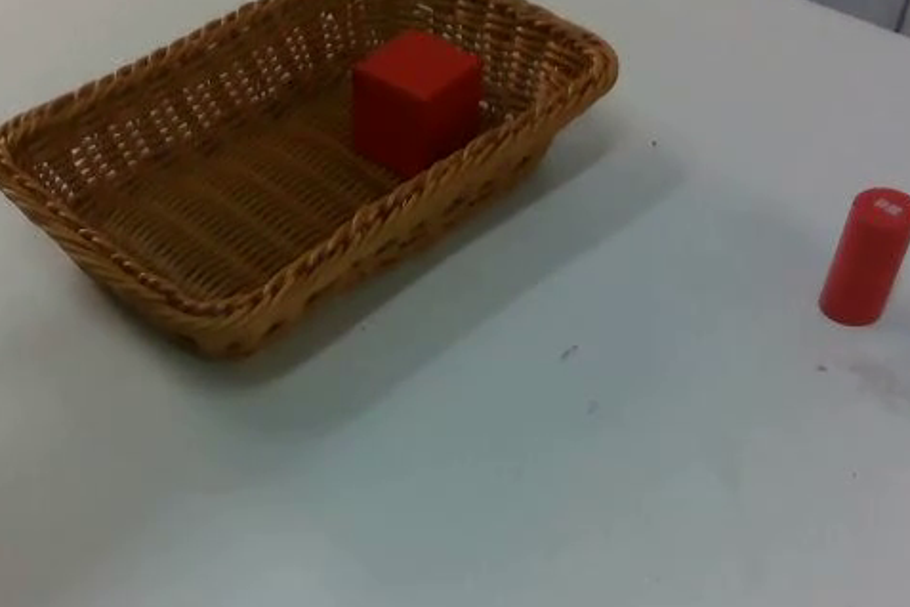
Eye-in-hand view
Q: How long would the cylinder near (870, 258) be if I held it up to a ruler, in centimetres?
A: 6.4 centimetres
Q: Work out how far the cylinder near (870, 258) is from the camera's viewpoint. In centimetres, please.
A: 52.1 centimetres
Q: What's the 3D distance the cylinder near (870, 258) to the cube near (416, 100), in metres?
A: 0.224 metres
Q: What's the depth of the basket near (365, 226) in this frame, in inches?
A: 21.0 inches
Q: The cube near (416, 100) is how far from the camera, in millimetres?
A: 581 millimetres
